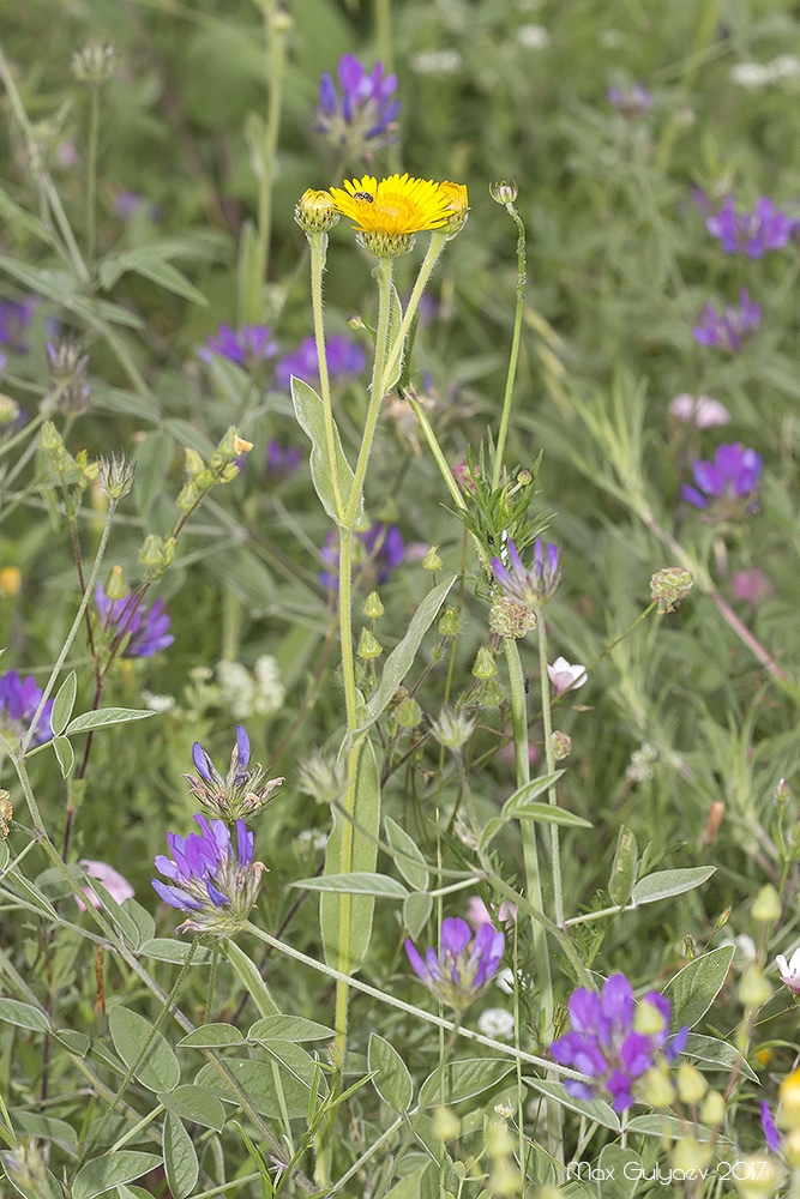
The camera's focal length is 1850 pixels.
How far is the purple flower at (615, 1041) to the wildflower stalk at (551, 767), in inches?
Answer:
About 3.0 in.
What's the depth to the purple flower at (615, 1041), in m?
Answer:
About 0.475 m.
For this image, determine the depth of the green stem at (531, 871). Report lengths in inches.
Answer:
About 21.4 in.
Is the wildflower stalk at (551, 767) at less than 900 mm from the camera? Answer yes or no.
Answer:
Yes.
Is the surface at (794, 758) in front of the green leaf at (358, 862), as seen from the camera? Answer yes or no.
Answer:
No.
